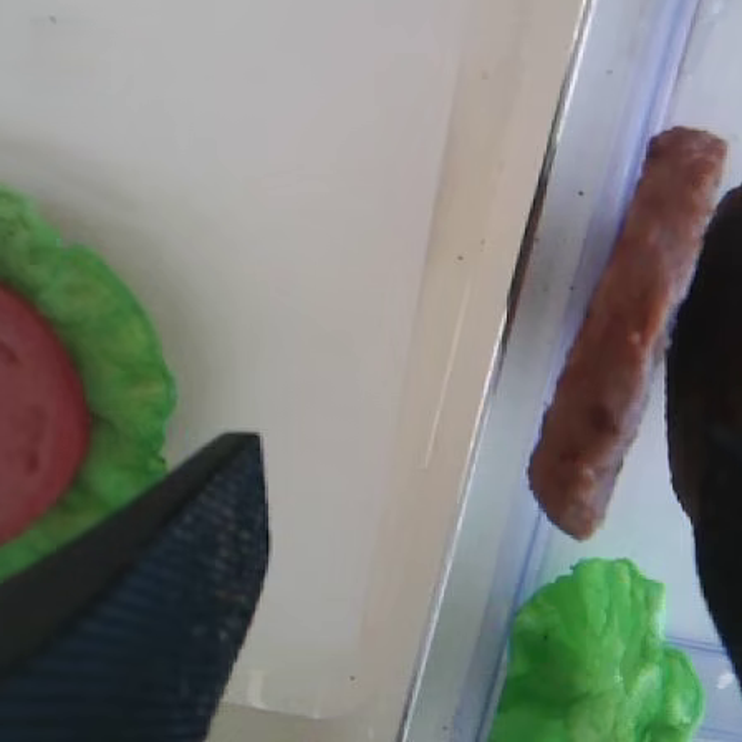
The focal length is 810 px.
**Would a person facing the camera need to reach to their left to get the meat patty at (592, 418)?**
yes

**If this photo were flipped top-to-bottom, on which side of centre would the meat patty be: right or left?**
right

